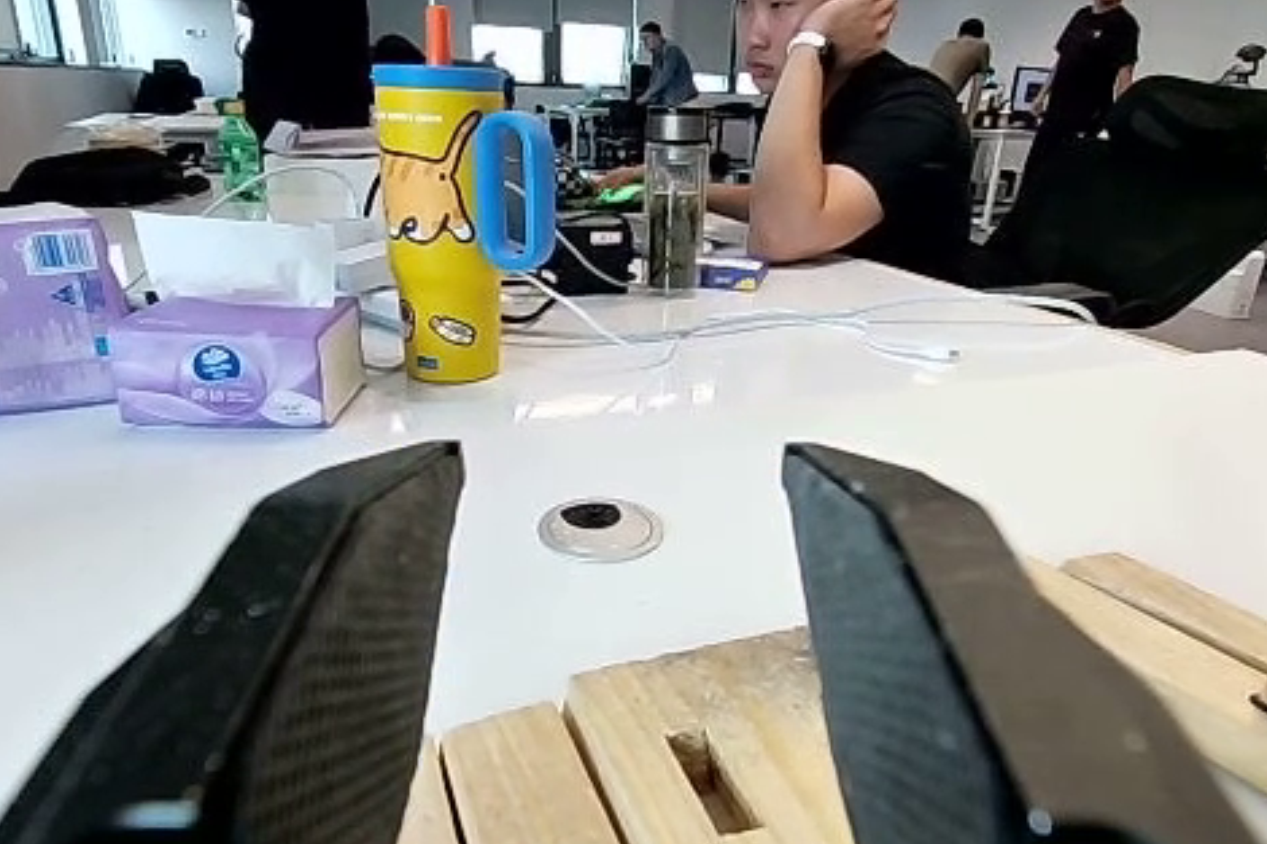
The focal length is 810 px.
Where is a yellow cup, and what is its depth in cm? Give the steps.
Location: (438, 133)
Endpoints: (463, 68), (463, 381)
Size in pixels = 381 - 68 = 313 px
Actual size: about 20.5 cm
Depth = focal length * actual size / size in pixels = 810 * 20.5 / 313 = 53.1 cm
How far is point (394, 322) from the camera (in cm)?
68.3
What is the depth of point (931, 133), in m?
1.032
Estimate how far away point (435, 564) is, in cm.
9.2
